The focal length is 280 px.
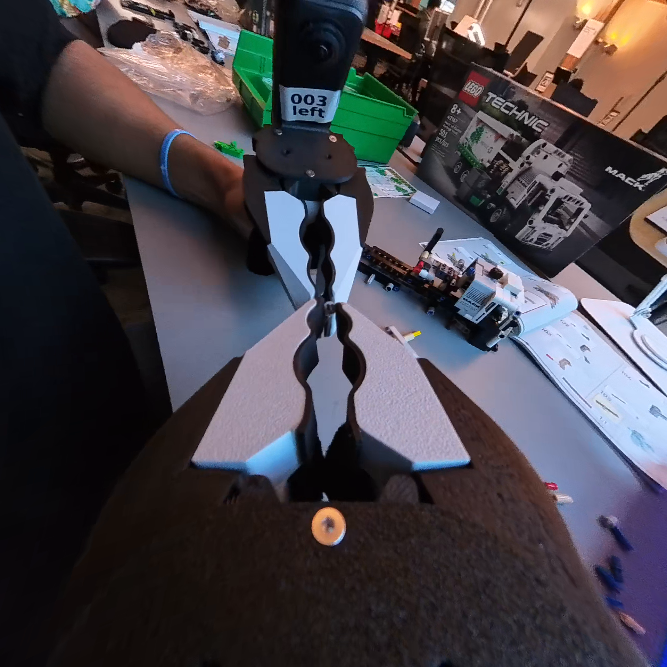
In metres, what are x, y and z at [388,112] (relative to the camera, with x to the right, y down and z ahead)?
(0.100, -0.401, 0.507)

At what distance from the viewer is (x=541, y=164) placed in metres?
0.459

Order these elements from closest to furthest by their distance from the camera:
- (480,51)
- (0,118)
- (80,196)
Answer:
(0,118), (80,196), (480,51)

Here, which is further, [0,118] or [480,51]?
[480,51]

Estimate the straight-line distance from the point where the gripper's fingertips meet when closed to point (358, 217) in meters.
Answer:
0.079

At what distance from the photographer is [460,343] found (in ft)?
1.034

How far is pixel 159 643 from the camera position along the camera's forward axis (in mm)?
38

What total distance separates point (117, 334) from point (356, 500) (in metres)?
0.221

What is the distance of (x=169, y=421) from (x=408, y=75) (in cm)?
470.4

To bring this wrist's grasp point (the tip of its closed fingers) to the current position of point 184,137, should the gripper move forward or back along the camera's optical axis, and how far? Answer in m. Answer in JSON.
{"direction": "forward", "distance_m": 0.127}

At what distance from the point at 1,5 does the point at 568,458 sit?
59.1 centimetres

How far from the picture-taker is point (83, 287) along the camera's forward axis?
203 mm

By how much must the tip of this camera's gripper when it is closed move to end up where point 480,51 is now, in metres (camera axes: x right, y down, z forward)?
(0.654, -1.235, 1.087)

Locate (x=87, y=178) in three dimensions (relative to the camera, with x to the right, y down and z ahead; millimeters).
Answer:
(-943, -595, 1071)

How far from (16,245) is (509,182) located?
2.089 feet

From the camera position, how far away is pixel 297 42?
14.6 centimetres

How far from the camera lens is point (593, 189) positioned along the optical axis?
42.4 cm

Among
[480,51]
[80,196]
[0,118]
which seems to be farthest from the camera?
[480,51]

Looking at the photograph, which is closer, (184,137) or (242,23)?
(184,137)

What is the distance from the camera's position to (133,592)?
1.66 inches

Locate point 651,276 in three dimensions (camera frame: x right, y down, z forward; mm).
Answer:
(1172, -209, 1031)

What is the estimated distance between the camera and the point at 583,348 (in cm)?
38.0

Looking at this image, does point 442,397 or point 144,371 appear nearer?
point 442,397

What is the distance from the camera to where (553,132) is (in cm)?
43.5

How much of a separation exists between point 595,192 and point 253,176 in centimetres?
52.1

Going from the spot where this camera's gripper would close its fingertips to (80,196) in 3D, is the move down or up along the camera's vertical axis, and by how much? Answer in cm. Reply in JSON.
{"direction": "up", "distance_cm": 50.1}

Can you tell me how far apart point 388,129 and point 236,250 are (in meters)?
0.437
